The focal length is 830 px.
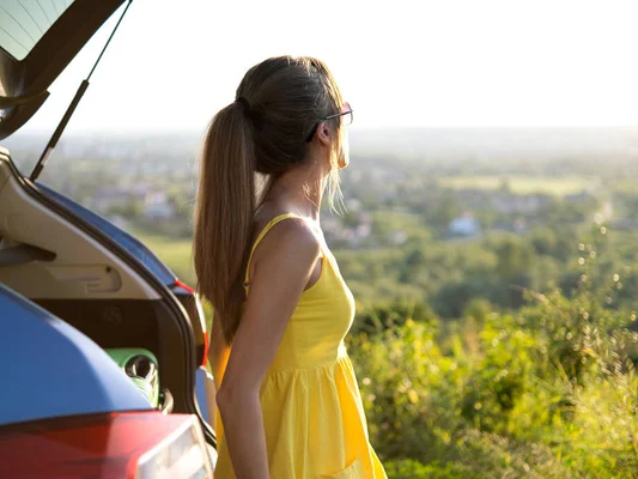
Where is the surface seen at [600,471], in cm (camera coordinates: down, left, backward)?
(87, -105, -311)

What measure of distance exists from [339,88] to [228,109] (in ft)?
0.88

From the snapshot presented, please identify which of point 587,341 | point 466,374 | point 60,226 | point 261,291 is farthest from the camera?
point 466,374

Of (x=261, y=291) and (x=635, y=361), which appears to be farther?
(x=635, y=361)

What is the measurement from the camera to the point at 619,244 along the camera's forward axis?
6103mm

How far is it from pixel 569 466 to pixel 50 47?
7.94 feet

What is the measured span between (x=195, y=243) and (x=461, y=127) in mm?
35868

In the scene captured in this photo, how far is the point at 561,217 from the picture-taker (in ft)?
86.0

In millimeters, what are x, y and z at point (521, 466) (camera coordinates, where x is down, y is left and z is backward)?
(873, -779, -3193)

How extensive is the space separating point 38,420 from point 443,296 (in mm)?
17886

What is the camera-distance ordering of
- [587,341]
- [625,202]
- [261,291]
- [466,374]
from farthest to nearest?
[625,202], [466,374], [587,341], [261,291]

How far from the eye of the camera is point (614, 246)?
18.5ft

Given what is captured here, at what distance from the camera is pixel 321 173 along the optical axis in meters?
1.86

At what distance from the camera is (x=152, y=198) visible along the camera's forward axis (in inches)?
1312

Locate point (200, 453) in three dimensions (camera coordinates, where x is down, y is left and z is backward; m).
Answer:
(0.37, 0.20, -1.42)

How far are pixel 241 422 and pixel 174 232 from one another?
2540 centimetres

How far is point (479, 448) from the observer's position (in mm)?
3917

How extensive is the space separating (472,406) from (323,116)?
2.97 meters

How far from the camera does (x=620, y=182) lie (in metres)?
27.5

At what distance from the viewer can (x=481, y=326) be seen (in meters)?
7.26

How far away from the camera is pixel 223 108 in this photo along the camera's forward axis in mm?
1812

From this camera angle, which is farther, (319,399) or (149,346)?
(149,346)

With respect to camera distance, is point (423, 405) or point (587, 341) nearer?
point (587, 341)
